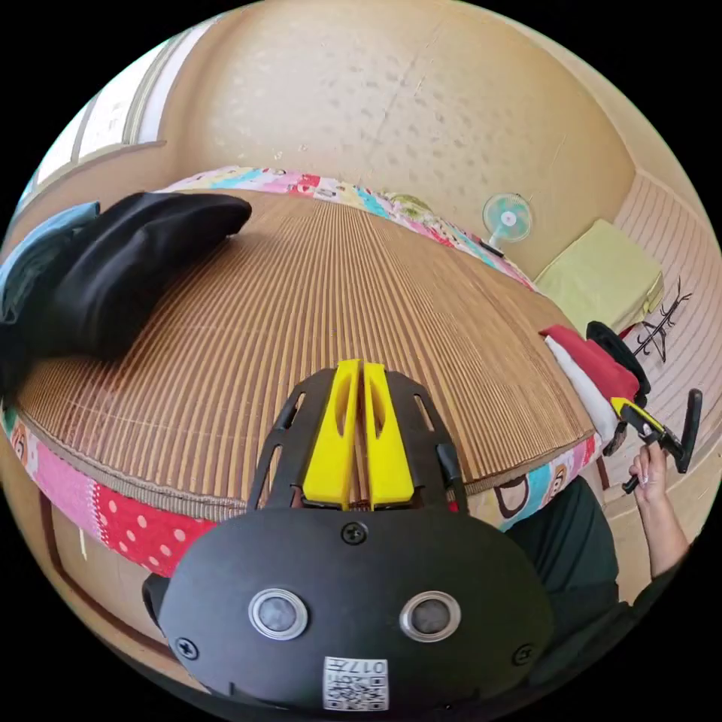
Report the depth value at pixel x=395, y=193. ~108.5 cm
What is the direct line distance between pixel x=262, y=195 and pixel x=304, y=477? ~80.1 cm
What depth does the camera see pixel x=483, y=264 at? ~80.2 cm
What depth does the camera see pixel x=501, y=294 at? ~59.2 cm
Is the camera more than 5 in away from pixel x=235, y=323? yep
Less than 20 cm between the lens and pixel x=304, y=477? yep
